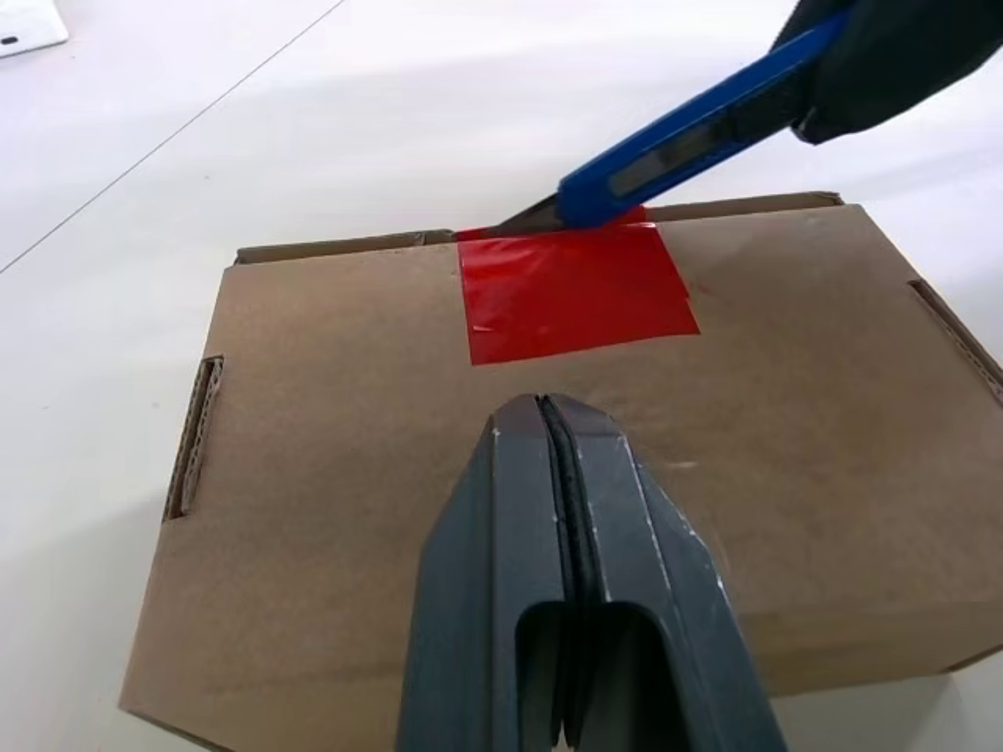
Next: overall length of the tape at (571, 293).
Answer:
About 4.6 centimetres.
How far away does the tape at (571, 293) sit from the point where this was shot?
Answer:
About 12.9 centimetres.
